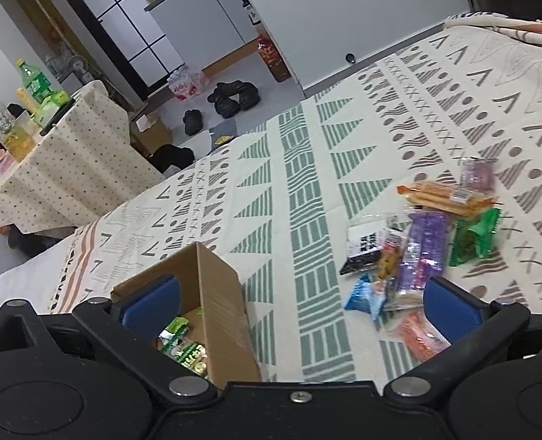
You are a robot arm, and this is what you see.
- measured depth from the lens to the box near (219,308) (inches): 15
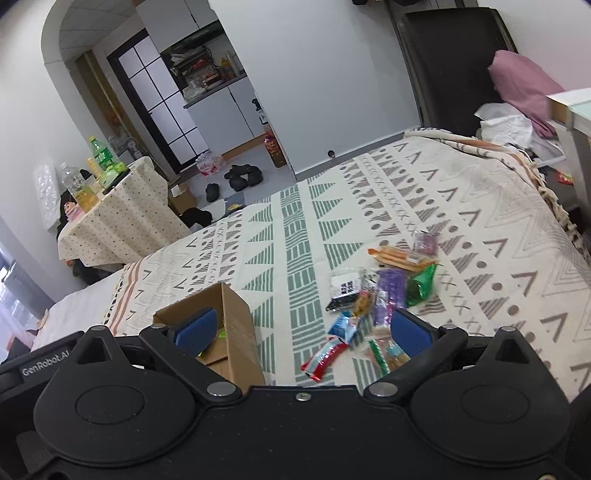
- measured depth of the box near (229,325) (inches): 14
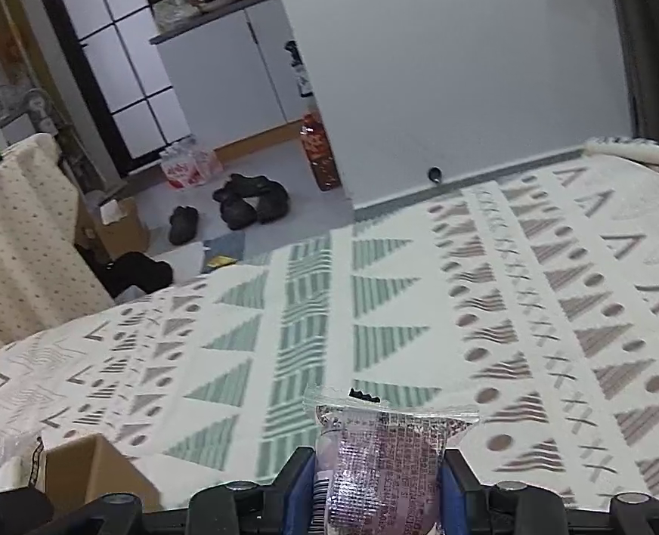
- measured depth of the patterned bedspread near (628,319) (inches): 16
